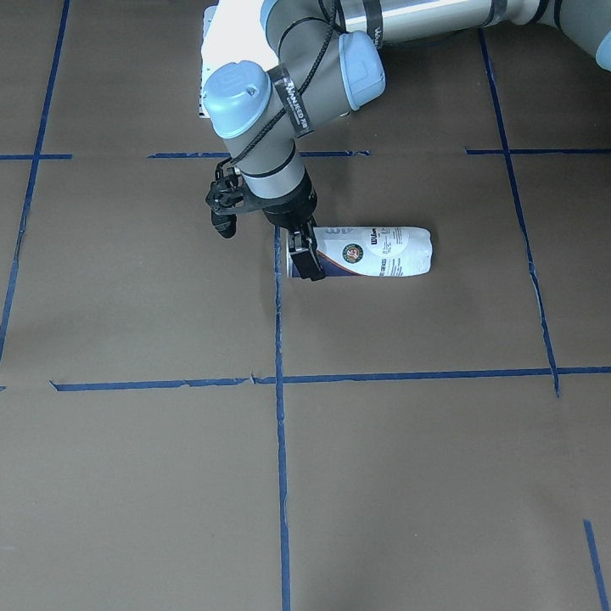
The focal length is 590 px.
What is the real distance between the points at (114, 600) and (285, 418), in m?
0.303
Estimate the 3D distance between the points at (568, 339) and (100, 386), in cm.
68.6
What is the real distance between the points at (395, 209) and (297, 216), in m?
0.256
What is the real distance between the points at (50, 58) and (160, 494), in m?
0.809
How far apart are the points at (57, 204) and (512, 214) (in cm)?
73.5
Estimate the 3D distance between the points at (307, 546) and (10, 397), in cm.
45.3
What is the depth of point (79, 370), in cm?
82.4
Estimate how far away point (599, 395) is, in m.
0.847
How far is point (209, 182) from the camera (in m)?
0.965
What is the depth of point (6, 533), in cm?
73.8
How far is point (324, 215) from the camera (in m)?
0.951
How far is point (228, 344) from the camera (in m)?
0.853
